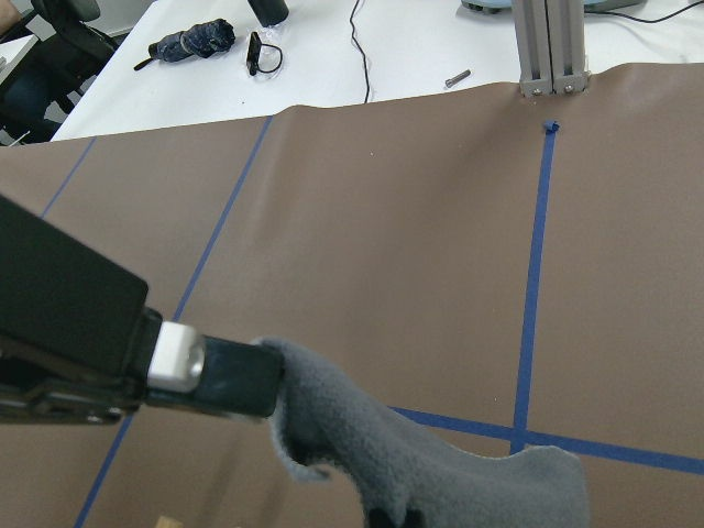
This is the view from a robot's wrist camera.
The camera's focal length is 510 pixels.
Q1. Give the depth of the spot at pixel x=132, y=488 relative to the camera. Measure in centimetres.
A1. 50.2 cm

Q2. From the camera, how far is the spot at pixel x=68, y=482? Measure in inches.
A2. 21.1 in

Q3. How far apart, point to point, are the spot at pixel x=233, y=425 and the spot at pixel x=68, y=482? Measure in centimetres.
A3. 20.3 cm

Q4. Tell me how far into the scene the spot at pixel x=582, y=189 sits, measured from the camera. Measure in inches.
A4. 19.2 in

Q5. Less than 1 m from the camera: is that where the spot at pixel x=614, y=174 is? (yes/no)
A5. Yes

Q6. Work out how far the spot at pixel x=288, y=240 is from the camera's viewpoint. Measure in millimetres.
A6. 605 mm

